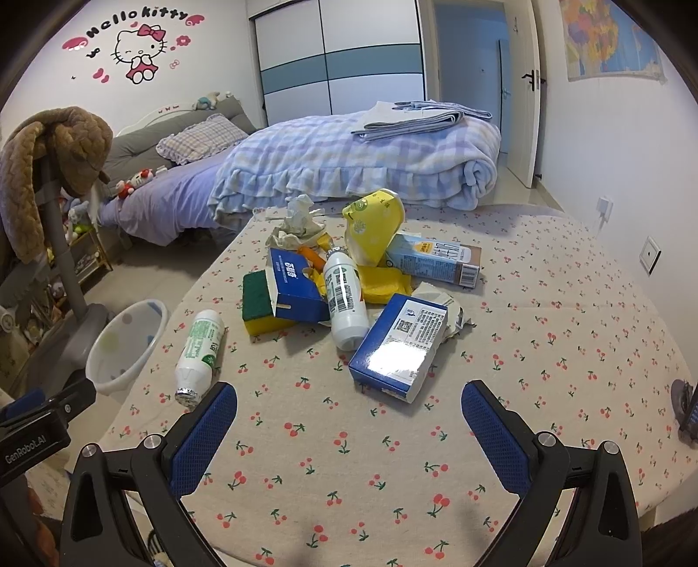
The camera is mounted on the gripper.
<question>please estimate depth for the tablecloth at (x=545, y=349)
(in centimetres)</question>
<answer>23.1 centimetres</answer>
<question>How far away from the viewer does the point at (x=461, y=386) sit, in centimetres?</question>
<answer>21.8 centimetres</answer>
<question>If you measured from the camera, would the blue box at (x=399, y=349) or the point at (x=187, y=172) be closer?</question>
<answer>the blue box at (x=399, y=349)</answer>
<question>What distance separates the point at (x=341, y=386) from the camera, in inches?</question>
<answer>9.1 inches</answer>
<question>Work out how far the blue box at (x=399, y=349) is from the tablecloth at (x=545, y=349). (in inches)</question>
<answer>6.7 inches</answer>
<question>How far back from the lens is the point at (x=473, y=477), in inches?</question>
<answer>6.1 inches</answer>
